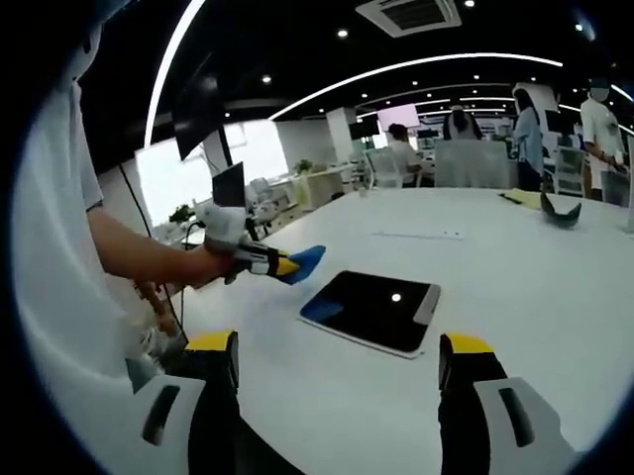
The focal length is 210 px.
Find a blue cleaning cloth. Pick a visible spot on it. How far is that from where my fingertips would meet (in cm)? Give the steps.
Where the fingertips would meet: at (348, 326), depth ≈ 12.8 cm
Blue cleaning cloth: at (309, 257), depth ≈ 40.1 cm
Forward = object depth - fingertip depth = 40.1 - 12.8 = 27.3 cm
Right of the fingertips ≈ -5.3 cm
Down from the fingertips ≈ -2.5 cm
Straight-line distance = sqrt(forward^2 + right^2 + down^2) = sqrt(27.3^2 + (-5.3)^2 + (-2.5)^2) = 27.9 cm
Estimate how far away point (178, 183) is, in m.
3.35
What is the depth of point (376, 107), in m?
5.34
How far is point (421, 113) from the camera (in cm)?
505.9
